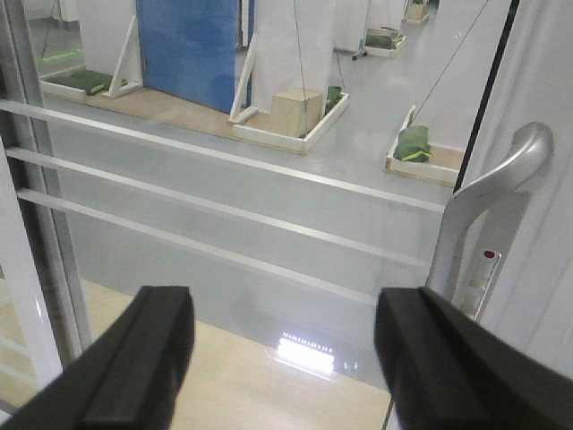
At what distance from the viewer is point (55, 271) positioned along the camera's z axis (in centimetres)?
73.1

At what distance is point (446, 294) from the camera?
1.295 feet

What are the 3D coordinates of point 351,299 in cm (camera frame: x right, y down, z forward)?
(7.6, 11.5, 50.3)

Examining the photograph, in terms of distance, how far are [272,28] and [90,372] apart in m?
0.384

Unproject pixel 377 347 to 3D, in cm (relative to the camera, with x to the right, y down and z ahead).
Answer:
(2.5, 3.9, 11.8)

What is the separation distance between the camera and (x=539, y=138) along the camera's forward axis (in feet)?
1.125

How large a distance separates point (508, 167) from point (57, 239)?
0.646 m

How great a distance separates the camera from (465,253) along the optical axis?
0.421 meters

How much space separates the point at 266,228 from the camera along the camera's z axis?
51.2 centimetres

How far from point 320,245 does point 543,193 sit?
8.71 inches

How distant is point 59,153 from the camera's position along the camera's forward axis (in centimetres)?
61.2

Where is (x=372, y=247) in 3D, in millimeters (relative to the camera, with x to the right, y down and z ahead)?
(93, 52, 468)

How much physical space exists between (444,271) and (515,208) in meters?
0.083

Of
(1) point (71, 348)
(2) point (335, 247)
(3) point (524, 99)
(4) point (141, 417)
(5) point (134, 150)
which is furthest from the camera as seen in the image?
(1) point (71, 348)

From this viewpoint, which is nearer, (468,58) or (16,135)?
(468,58)

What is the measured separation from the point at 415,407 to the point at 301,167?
1.281ft

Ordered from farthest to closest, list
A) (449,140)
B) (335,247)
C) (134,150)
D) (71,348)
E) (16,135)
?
1. (71,348)
2. (16,135)
3. (134,150)
4. (335,247)
5. (449,140)

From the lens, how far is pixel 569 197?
0.370 m

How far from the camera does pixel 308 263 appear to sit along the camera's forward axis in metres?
0.512

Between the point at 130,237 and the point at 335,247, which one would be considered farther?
the point at 130,237

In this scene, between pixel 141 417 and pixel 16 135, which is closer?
pixel 141 417

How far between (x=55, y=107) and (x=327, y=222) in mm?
388

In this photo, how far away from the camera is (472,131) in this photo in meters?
0.389
